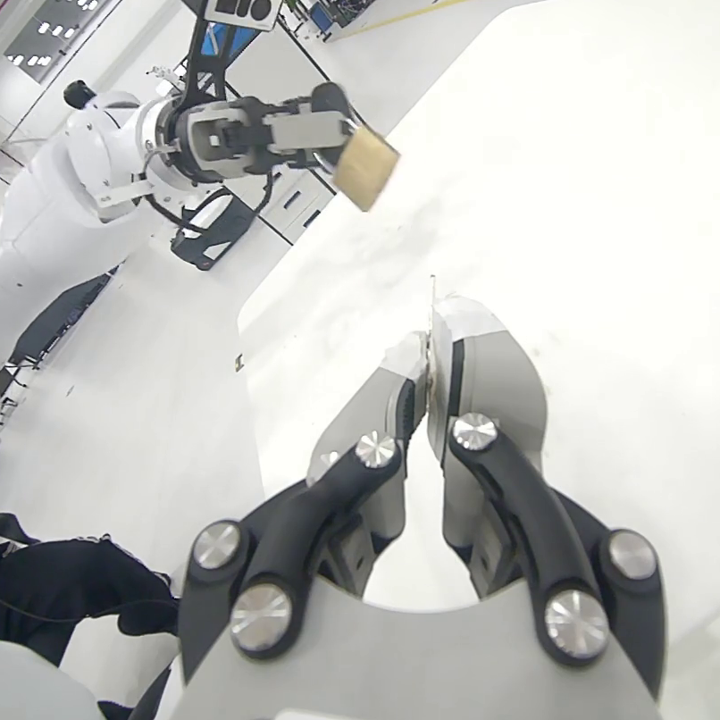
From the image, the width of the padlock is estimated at thirty-six millimetres.
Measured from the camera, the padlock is two hundred eighty millimetres away.
